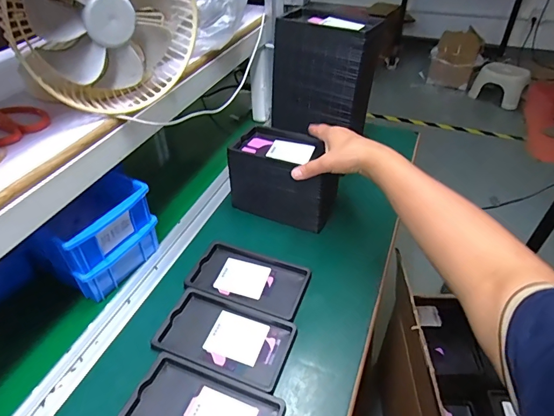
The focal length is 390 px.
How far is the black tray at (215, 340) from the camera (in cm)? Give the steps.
Opposite edges: (169, 314), (286, 360)
Physical span ≈ 15.8 cm
Apparent span = √((286 - 169)² + (360 - 314)²) = 126 px
Distance = focal length · physical span / apparent span = 390 · 15.8 / 126 = 48.9 cm
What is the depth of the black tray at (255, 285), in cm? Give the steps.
Opposite edges: (197, 263), (303, 297)
Physical span ≈ 15.9 cm
Apparent span = √((303 - 197)² + (297 - 263)²) = 111 px
Distance = focal length · physical span / apparent span = 390 · 15.9 / 111 = 55.9 cm
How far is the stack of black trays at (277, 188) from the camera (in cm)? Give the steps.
Opposite edges: (229, 177), (338, 177)
Physical span ≈ 17.8 cm
Apparent span = 338 - 229 = 109 px
Distance = focal length · physical span / apparent span = 390 · 17.8 / 109 = 63.7 cm
